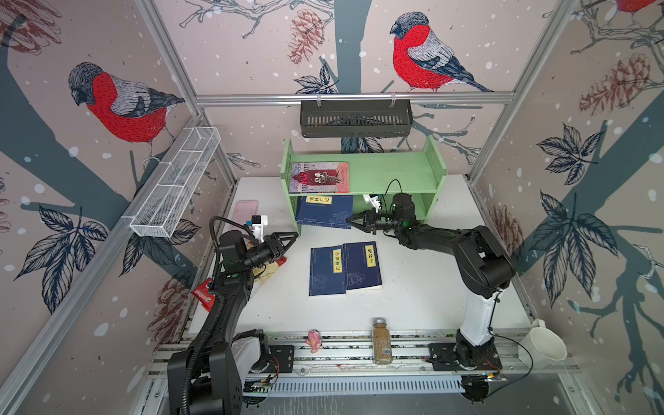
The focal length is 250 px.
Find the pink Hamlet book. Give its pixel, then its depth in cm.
(305, 177), 84.1 cm
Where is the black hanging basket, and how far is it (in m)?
(329, 120), 1.072 m
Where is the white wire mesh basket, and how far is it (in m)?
(157, 215), 0.706 m
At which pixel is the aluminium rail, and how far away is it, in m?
(335, 355), 0.763 m
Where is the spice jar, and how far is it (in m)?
(381, 343), 0.727 m
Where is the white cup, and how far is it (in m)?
(537, 350), 0.661 m
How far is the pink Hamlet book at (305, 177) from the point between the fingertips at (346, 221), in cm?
20.3
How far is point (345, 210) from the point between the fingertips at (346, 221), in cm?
3.9
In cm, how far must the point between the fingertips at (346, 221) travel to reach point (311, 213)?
12.6
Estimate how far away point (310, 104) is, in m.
0.929
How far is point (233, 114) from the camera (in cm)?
100.9
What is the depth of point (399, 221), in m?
0.770
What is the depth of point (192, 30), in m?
0.782
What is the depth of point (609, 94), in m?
0.610
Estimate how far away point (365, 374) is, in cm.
72.3
